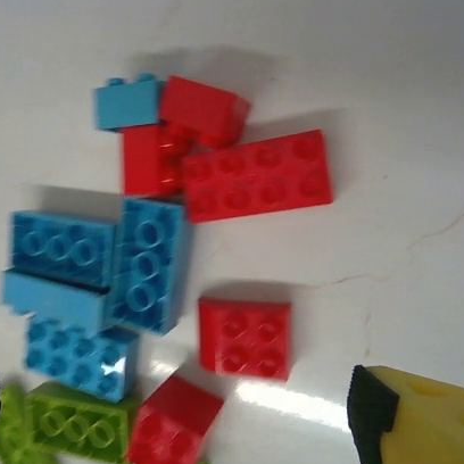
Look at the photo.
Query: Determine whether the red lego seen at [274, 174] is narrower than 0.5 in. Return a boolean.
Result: false
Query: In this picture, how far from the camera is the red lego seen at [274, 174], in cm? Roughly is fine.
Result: 19 cm
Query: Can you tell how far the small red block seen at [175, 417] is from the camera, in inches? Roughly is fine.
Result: 8 in
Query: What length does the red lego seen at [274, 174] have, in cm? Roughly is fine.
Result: 6 cm
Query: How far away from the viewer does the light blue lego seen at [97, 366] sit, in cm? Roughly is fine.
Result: 24 cm
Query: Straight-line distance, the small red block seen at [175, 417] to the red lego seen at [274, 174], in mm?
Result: 119 mm
